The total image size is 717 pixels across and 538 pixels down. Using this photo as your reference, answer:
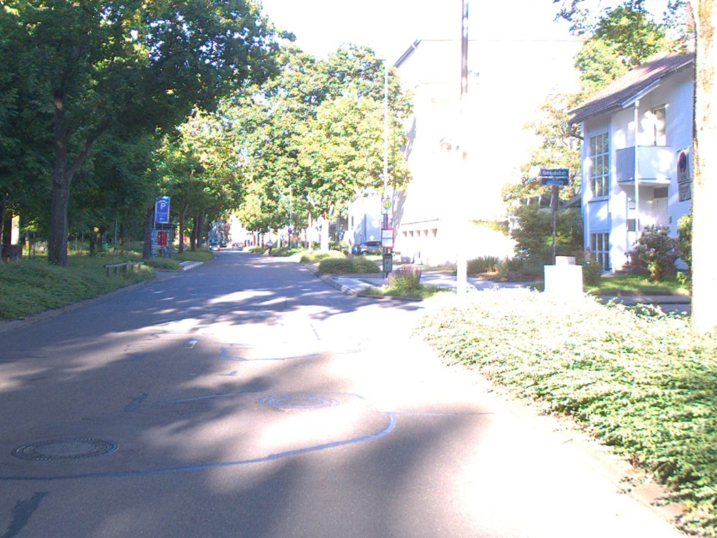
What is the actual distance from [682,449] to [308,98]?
66808mm

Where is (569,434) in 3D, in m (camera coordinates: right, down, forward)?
(1.63, 1.22, 7.86)

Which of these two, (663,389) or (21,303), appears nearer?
(663,389)

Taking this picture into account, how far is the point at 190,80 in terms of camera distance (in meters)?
29.7

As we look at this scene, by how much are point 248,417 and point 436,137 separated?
215ft

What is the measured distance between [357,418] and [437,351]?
17.6 feet

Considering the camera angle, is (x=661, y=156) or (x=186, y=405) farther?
(x=661, y=156)

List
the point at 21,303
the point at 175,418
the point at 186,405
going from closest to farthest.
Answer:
1. the point at 175,418
2. the point at 186,405
3. the point at 21,303

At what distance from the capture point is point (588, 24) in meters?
15.8

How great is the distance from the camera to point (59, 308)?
22.3 meters

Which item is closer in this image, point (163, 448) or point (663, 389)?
point (663, 389)

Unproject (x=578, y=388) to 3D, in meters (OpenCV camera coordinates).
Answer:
(1.68, 0.86, 7.77)

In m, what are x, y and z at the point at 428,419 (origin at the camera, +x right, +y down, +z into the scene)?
(0.60, 1.24, 8.73)

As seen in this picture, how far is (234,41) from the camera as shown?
27.5 metres

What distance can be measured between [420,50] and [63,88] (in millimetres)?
46826

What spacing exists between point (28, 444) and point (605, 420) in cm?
435

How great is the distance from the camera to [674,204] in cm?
3278

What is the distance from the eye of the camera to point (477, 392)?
10.4 metres

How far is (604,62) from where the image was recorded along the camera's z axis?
200 feet

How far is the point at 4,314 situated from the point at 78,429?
11.6m

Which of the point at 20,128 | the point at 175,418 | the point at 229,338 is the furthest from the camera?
the point at 20,128

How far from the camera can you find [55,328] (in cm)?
1780

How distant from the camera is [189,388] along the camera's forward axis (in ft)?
33.8
